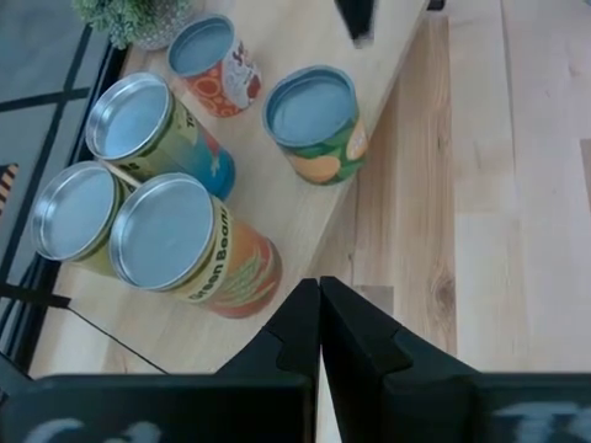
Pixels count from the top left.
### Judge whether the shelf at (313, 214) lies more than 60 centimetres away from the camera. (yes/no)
No.

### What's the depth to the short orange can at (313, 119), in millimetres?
Roughly 264 millimetres.

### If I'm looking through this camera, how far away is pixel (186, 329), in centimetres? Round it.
Roughly 30 centimetres.

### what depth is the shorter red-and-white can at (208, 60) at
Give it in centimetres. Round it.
Roughly 32 centimetres.

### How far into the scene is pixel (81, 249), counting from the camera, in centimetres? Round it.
Roughly 23 centimetres.

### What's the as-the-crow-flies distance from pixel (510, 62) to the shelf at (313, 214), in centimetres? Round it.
Roughly 21 centimetres.

